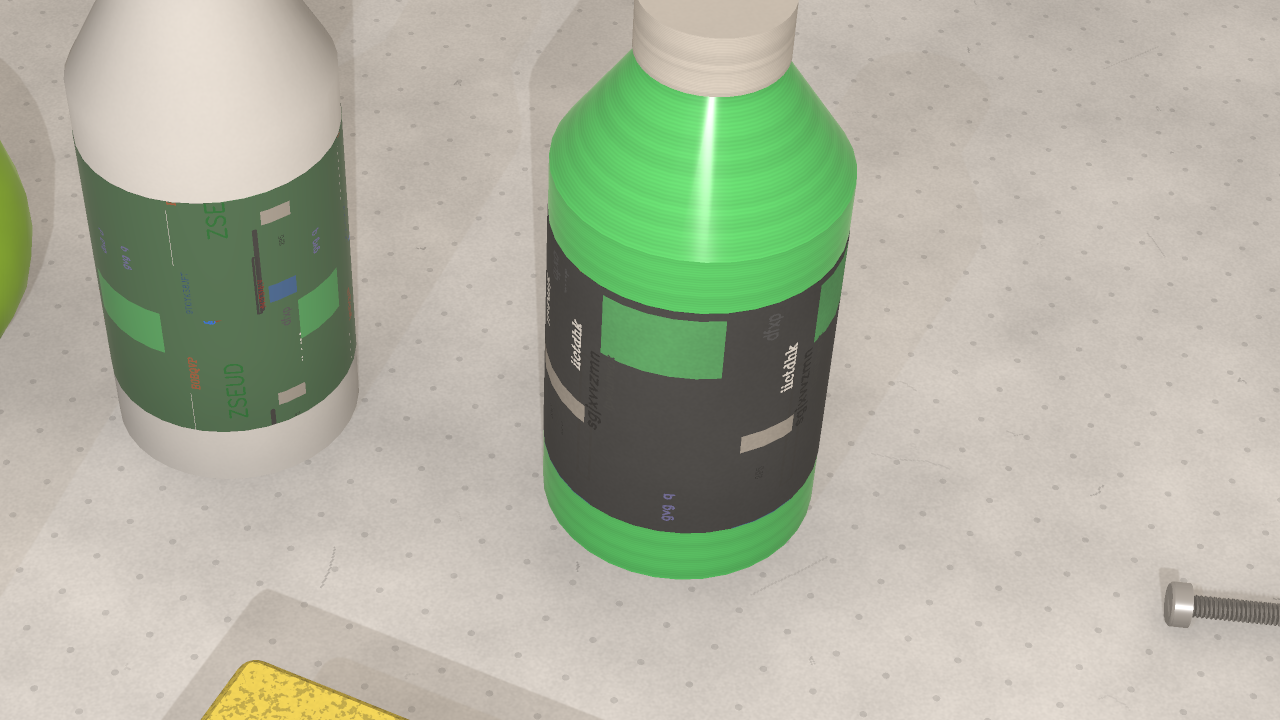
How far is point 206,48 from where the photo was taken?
419 mm

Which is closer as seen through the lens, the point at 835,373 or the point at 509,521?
the point at 509,521

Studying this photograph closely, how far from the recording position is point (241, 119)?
42.5 centimetres

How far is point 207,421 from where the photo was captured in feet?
1.560

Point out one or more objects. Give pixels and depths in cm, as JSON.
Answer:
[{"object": "bottle", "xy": [693, 292], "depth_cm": 41.5}]

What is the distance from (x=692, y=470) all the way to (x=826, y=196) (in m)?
0.066

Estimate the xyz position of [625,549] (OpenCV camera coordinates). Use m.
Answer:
(-0.003, 0.040, 0.470)

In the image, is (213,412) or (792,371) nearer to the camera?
(792,371)

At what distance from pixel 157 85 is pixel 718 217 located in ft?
0.360

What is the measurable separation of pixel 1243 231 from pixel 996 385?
9.1 centimetres

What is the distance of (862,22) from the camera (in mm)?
622

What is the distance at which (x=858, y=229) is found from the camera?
1.831ft

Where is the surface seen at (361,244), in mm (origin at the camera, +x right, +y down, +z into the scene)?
(-69, -28, 546)

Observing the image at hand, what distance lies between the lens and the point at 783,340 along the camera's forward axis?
0.431 meters

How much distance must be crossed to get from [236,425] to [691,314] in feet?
0.376

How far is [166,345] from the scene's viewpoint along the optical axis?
18.17 inches

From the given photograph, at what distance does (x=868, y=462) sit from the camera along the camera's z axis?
500mm

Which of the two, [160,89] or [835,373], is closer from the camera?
[160,89]
